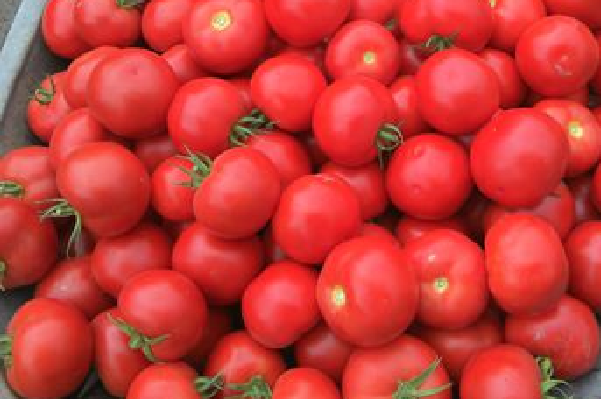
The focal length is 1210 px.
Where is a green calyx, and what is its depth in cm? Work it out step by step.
Position in the image: (139, 338)
Edges: (109, 317), (156, 357)
Size in pixels = sqrt((156 - 109)^2 + (357 - 317)^2) = 62 px
Physical size: about 4.2 cm
Depth = focal length * physical size / size in pixels = 1210 * 4.2 / 62 = 82.0 cm
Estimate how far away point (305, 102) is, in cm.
88.0
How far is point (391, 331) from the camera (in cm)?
80.6
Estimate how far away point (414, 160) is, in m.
0.857
